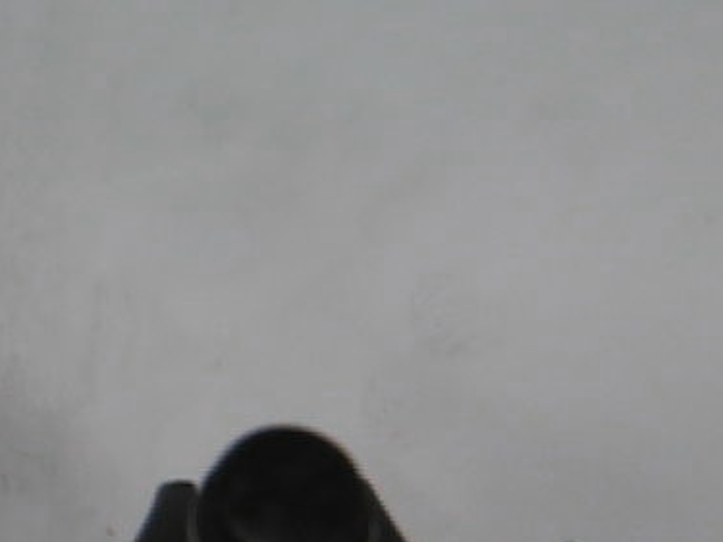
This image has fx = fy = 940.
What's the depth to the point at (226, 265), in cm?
23.3 centimetres
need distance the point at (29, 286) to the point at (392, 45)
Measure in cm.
11.5 centimetres
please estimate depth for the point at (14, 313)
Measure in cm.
24.5 centimetres
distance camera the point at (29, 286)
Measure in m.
0.247 metres
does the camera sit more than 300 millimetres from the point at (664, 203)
no
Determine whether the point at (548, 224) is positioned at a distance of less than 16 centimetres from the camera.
no
